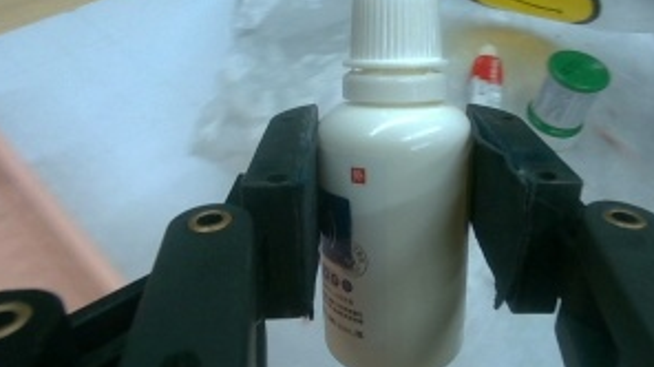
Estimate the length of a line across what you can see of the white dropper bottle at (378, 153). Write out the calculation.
True size ≈ 2.5 cm
Edge pixels: (321, 155), (469, 152)
Apparent size = sqrt((469 - 321)^2 + (155 - 152)^2) = 148 px
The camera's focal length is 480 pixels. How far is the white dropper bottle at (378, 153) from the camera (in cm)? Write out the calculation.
Distance from the camera = focal length * true size / apparent size = 480 * 2.5 / 148 = 8.1 cm
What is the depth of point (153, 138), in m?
0.29
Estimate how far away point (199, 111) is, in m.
0.31
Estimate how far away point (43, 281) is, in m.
0.23
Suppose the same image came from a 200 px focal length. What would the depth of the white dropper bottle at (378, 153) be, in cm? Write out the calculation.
Distance from the camera = focal length * true size / apparent size = 200 * 2.5 / 148 = 3.4 cm
